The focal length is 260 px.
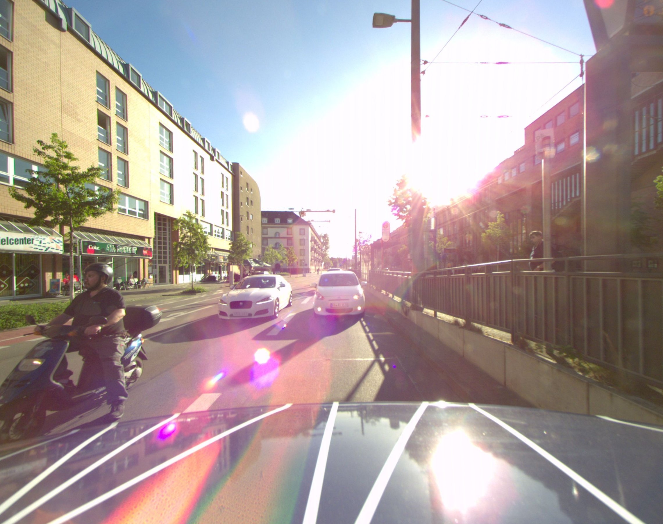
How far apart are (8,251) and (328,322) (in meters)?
17.6

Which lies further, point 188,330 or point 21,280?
point 21,280

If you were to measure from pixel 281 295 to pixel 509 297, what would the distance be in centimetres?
766

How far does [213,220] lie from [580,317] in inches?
1590

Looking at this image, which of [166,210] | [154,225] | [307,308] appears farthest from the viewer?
[166,210]

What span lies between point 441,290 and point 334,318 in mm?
4470

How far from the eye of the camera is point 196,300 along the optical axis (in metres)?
16.7

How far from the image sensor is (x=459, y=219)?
2315 inches

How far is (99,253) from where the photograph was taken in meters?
19.0

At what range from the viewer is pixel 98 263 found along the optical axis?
805 inches

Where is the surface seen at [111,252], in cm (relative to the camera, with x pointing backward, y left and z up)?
(-2007, 1636, 69)

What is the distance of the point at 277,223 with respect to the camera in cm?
8057

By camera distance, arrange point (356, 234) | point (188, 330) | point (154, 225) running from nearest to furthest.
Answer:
point (188, 330)
point (154, 225)
point (356, 234)

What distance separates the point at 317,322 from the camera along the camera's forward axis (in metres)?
8.31

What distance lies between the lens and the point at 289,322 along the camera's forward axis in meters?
8.42

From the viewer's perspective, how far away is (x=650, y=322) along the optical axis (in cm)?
163

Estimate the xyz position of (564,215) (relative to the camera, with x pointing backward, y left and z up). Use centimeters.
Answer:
(-3353, -2998, 596)

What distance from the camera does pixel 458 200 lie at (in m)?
58.3

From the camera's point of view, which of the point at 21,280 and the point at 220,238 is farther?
the point at 220,238

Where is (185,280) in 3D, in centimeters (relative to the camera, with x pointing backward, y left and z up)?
(-3175, 1734, -223)

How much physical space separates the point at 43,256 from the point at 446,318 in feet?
76.1

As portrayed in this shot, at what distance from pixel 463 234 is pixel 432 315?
2253 inches

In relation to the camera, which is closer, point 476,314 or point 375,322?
point 476,314
